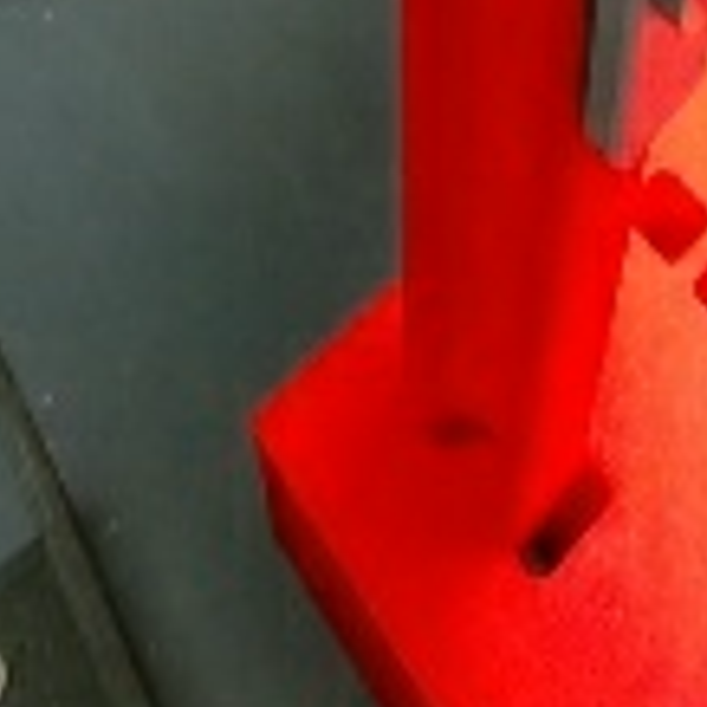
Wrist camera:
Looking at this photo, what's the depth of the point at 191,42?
36.3 cm.
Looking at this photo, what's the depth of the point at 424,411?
24.5 cm.
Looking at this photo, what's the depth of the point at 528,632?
22.3 cm.
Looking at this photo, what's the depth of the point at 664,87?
12.7 cm.
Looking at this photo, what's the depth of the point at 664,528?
23.0 cm.
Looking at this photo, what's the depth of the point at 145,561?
28.9 cm.
